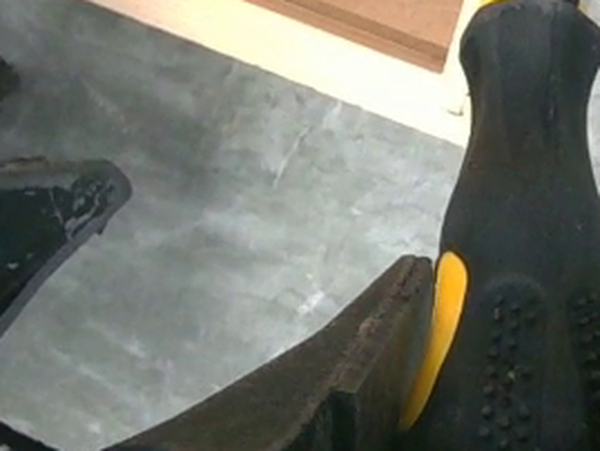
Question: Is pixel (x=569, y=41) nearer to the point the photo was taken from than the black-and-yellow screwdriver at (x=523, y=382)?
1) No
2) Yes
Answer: 1) No

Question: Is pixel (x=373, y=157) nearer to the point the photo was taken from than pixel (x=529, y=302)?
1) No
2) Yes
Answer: 1) No

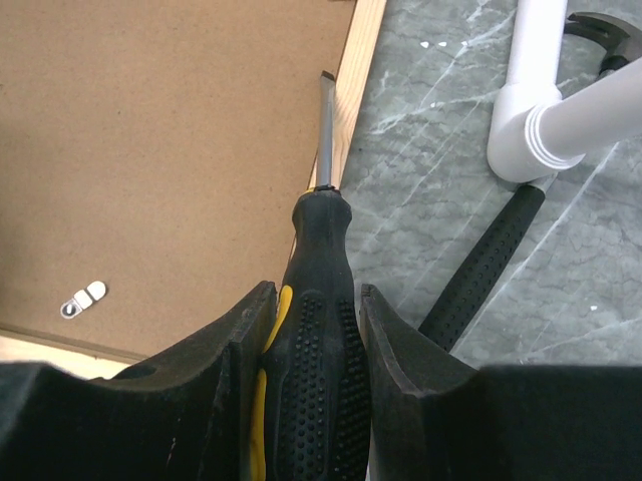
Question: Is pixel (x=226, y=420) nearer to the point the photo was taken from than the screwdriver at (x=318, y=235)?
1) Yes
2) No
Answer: 1) Yes

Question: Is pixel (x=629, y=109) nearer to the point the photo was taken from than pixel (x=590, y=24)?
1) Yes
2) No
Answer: 1) Yes

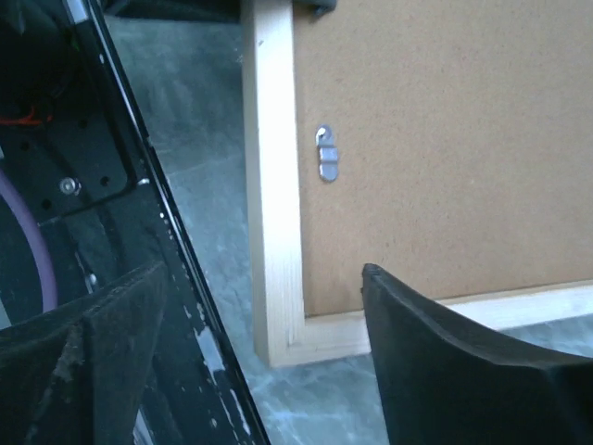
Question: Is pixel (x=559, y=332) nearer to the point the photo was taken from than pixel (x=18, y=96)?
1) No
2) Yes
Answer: 1) No

